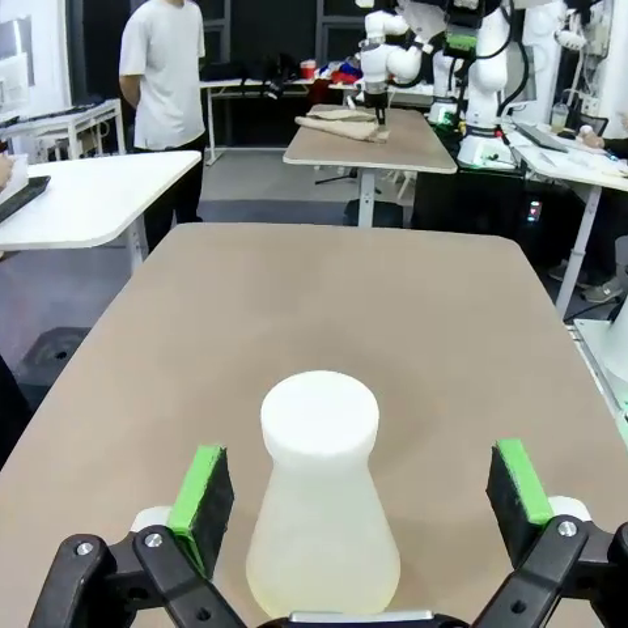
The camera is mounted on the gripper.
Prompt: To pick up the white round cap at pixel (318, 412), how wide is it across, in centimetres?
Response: Around 5 cm, I'd say.

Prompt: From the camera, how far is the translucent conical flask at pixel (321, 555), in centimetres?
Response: Estimated at 21 cm.

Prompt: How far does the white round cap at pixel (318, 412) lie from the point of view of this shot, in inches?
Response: It's 8 in away.

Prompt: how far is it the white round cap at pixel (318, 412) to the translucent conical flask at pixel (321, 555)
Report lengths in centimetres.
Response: They're about 7 cm apart.

